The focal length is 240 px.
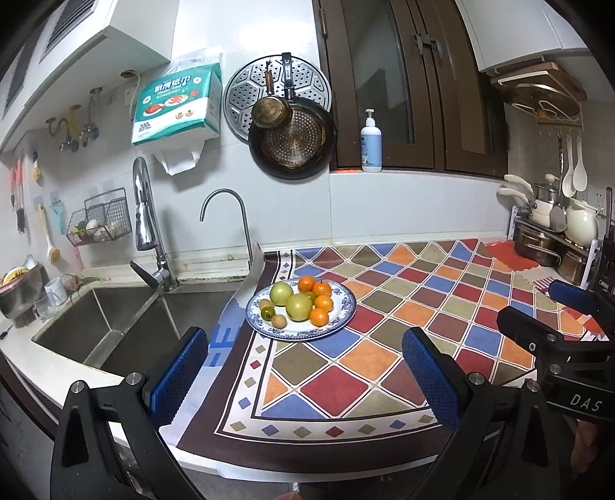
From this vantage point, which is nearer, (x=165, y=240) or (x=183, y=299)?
(x=183, y=299)

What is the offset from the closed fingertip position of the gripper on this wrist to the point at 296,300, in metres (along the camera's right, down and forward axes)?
(-0.015, 0.035, 0.294)

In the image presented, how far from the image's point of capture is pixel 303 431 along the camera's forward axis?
0.743 ft

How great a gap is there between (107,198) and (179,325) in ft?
1.899

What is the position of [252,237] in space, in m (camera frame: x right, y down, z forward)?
(-0.153, -0.072, 0.683)

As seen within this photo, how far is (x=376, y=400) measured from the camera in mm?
259

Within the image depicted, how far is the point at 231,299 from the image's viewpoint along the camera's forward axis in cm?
49.7

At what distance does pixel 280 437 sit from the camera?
21.9 centimetres

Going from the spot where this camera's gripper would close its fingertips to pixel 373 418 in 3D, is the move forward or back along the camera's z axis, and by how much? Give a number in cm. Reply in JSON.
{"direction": "forward", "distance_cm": 10.3}

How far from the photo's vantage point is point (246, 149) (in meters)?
0.580

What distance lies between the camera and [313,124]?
0.517 metres

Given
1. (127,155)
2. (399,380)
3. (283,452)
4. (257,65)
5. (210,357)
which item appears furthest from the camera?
(127,155)

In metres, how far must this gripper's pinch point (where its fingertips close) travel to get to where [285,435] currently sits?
0.193

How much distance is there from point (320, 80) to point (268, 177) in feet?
1.036

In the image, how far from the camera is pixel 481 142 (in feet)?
2.022

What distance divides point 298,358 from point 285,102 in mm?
537

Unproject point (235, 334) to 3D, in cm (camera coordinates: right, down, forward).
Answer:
(-13.6, 14.2, 43.2)

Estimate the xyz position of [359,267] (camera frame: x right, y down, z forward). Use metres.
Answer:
(0.150, 0.017, 0.631)

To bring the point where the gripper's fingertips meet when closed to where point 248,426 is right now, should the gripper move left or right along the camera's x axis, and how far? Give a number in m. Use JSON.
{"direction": "left", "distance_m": 0.069}

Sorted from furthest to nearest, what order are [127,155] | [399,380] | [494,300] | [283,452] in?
[127,155], [494,300], [399,380], [283,452]

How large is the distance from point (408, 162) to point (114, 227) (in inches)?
38.27

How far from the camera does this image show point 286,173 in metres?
0.588

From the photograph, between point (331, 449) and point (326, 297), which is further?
point (326, 297)

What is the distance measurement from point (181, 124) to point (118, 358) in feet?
1.780

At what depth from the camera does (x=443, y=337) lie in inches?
13.59

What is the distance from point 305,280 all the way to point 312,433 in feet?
1.067

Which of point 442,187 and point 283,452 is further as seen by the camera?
point 442,187
